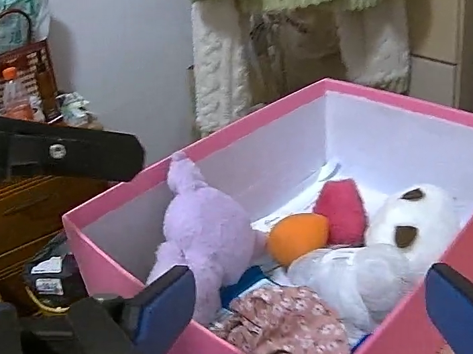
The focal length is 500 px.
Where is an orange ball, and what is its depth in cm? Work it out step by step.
Location: (300, 234)
Edges: (269, 251), (327, 220)
Size in pixels = sqrt((327 - 269)^2 + (251 - 220)^2) = 66 px
Actual size ≈ 5.2 cm
Depth = focal length * actual size / size in pixels = 500 * 5.2 / 66 = 39.4 cm
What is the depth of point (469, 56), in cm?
125.0
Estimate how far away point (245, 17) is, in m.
1.033
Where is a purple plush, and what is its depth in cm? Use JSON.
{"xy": [210, 237], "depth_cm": 32.5}
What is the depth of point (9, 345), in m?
0.068
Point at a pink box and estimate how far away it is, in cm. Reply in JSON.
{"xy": [389, 143], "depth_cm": 46.4}
